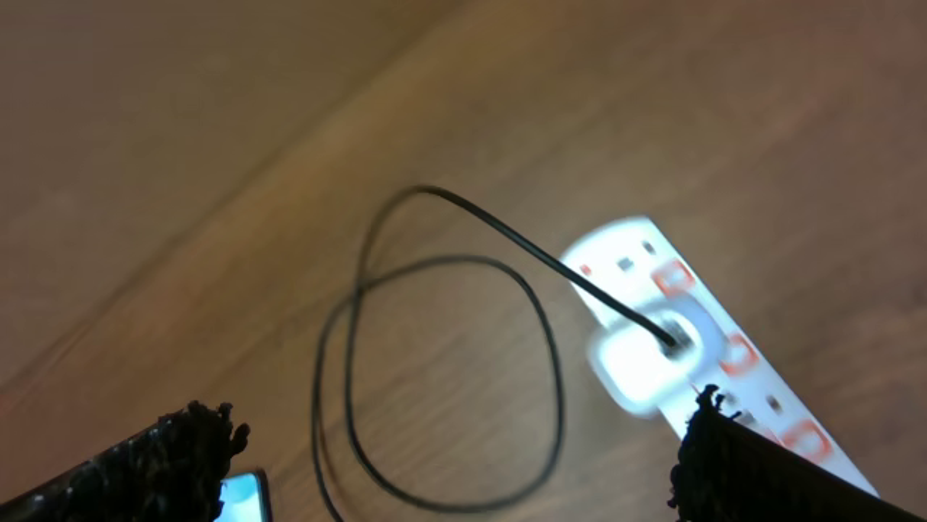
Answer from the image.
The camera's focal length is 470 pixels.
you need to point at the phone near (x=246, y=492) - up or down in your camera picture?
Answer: down
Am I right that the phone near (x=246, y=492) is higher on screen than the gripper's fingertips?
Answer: no
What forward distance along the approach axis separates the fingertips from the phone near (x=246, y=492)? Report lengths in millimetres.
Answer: 206
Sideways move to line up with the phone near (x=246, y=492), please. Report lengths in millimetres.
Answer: 182 left
